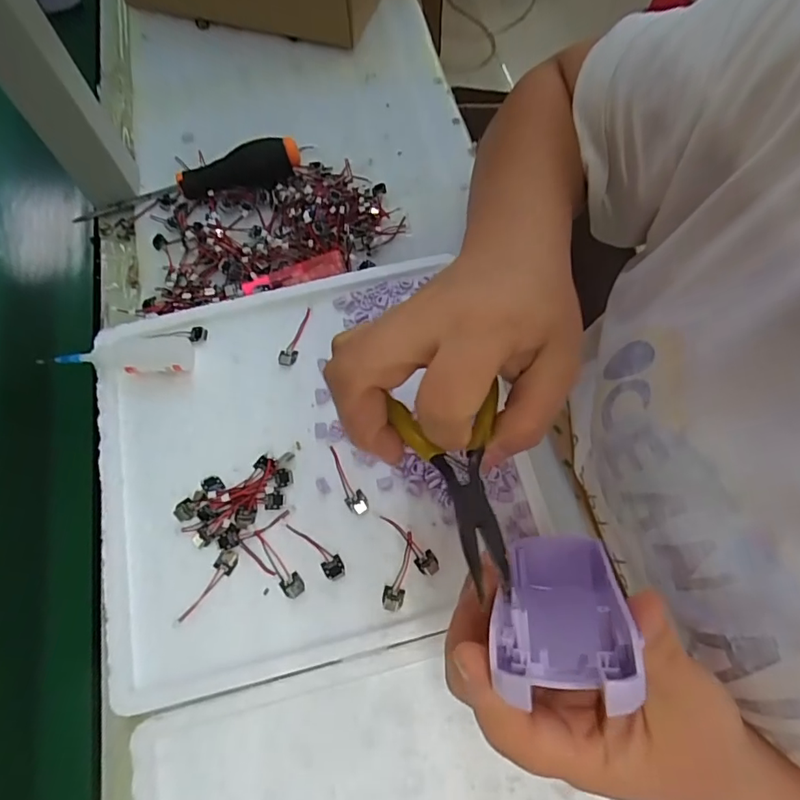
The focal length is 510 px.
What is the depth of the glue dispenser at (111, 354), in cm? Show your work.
Edges: (47, 361), (194, 360)
Physical size ≈ 10.4 cm
Apparent size = √((194 - 47)² + (361 - 360)²) = 147 px
Distance = focal length × physical size / apparent size = 510 × 10.4 / 147 = 36.1 cm
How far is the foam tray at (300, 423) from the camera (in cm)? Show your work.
Edges: (448, 256), (118, 713)
Physical size ≈ 37.1 cm
Apparent size = √((448 - 118)² + (713 - 256)²) = 564 px
Distance = focal length × physical size / apparent size = 510 × 37.1 / 564 = 33.5 cm
